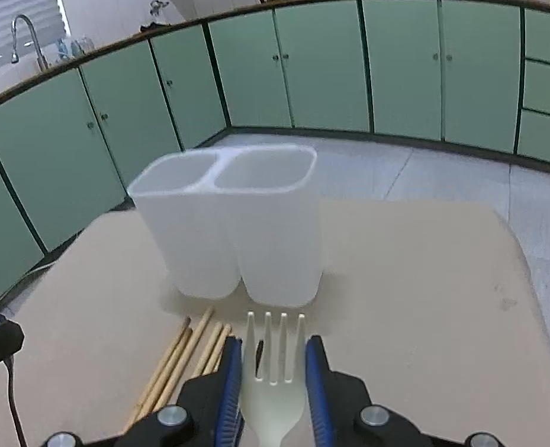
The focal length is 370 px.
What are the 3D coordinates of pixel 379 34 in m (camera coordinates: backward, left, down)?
(-1.450, -0.468, -0.873)

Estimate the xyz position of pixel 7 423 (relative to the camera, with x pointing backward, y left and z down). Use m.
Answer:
(-0.233, 0.255, 0.180)

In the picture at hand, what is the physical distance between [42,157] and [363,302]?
145.4 cm

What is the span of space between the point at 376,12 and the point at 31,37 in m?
1.735

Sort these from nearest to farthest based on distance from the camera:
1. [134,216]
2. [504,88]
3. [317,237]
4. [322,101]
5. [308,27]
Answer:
[317,237] → [134,216] → [504,88] → [308,27] → [322,101]

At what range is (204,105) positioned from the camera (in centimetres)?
203.2

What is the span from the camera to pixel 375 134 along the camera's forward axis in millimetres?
1776

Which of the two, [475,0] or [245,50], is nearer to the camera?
[475,0]

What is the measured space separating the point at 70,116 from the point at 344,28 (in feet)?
4.217

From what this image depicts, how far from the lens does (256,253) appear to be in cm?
28.3

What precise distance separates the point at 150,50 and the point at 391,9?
1.160 meters

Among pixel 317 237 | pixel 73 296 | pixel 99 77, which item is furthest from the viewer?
pixel 99 77

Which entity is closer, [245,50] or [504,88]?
[504,88]

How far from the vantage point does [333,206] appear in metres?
0.428

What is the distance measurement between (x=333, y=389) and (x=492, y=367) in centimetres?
20.7

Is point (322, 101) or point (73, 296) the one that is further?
point (322, 101)

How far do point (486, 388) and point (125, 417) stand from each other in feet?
0.896

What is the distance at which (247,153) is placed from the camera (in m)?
0.300

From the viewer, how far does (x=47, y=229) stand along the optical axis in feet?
4.411

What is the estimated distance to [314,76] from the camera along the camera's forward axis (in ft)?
5.774

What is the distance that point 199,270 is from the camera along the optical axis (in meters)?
0.317

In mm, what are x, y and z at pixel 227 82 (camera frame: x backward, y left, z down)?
(-2062, 284, -852)

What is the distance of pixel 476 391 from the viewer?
207 millimetres
